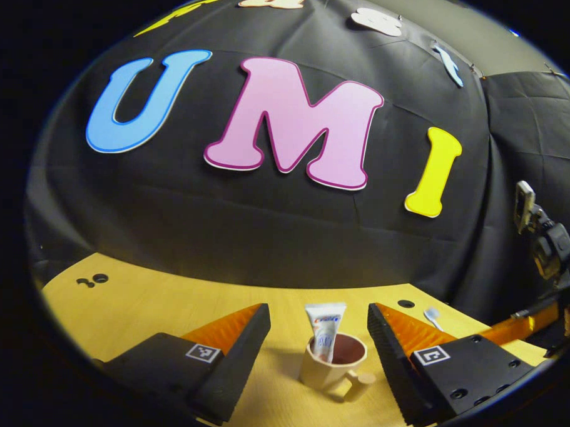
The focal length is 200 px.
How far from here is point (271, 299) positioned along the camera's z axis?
415mm

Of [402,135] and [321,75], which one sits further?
[402,135]

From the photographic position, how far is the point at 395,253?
1.598 ft

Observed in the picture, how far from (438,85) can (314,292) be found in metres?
0.83

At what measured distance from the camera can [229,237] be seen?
0.41m

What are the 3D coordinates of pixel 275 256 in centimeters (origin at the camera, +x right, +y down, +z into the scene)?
(-2.3, 10.9, 44.0)

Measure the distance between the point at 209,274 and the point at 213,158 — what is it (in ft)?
0.96

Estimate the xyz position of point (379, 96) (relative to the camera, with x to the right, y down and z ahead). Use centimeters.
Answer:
(21.2, -33.4, 37.3)

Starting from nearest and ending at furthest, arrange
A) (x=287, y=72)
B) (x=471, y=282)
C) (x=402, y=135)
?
1. (x=287, y=72)
2. (x=402, y=135)
3. (x=471, y=282)

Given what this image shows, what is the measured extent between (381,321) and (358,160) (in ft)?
1.26

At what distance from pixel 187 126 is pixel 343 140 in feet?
1.08

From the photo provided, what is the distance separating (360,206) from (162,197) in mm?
442

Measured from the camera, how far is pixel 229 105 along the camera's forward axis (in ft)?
1.12

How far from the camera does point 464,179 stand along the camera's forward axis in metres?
0.46

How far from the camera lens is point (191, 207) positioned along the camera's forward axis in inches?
15.21

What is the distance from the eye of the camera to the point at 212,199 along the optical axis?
0.39 metres

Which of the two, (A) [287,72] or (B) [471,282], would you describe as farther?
(B) [471,282]

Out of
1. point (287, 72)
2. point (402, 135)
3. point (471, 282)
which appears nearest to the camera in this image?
point (287, 72)

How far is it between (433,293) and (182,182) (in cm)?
87.2

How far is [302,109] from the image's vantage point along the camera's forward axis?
362mm

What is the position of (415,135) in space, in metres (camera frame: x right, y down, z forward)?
(0.332, -0.244, 0.408)

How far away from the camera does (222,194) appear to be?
0.39 m
